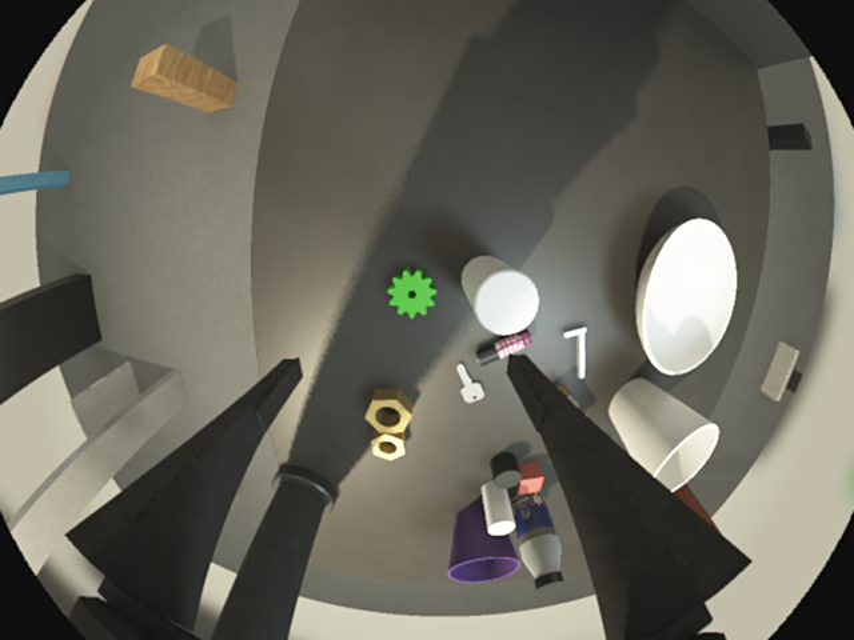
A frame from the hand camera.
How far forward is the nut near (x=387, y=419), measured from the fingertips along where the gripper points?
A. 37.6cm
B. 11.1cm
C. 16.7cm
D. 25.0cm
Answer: B
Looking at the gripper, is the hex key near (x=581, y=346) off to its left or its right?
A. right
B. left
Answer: A
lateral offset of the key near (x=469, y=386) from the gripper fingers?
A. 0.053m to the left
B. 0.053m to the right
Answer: B
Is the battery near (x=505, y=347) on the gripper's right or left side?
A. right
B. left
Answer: A
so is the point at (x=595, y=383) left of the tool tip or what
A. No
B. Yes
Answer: A
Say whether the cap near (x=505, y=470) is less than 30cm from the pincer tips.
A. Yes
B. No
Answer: A
